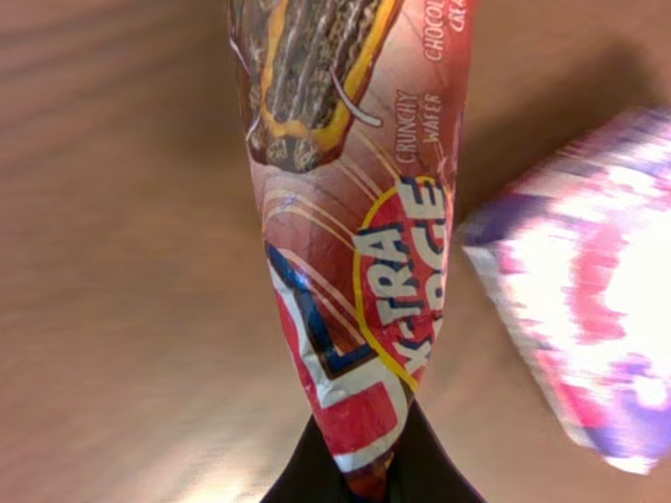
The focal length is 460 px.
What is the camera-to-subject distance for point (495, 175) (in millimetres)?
224

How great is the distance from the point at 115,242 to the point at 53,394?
0.223 feet

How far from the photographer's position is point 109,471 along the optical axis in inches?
7.77

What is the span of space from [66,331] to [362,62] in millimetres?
183

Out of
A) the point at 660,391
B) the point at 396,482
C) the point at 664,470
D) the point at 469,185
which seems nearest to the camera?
the point at 396,482

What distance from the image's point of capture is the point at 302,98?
6.7 centimetres

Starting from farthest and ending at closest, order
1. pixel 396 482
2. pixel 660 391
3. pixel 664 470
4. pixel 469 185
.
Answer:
pixel 664 470 → pixel 469 185 → pixel 660 391 → pixel 396 482

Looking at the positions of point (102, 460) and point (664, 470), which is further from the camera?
point (664, 470)

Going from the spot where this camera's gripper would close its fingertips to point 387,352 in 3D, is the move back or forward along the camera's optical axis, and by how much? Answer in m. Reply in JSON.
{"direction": "back", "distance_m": 0.028}

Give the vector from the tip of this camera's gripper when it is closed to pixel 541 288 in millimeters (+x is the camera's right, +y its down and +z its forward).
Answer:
(75, -20, 75)

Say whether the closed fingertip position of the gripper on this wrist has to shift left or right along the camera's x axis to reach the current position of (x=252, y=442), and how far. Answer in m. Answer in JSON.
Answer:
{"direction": "left", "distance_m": 0.042}

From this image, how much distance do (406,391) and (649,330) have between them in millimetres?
158

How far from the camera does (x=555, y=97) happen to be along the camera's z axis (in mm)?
229

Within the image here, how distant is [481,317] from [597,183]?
0.09 meters

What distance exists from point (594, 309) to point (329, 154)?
0.15m

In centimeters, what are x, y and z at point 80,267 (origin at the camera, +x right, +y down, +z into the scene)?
(-10.6, 0.7, 19.3)

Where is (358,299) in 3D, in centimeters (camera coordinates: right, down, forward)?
(0.3, 0.7, 6.6)

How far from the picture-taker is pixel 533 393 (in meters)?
0.23

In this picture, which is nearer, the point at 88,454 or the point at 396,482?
the point at 396,482

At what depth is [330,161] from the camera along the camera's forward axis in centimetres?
6.7

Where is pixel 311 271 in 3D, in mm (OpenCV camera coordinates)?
(-4, 3, 68)

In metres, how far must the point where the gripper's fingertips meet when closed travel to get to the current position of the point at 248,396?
0.12

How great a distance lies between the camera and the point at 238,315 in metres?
0.20

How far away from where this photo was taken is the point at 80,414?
7.67 inches

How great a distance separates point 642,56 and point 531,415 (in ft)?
0.67

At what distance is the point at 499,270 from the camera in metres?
0.17

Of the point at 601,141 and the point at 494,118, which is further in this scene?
the point at 494,118
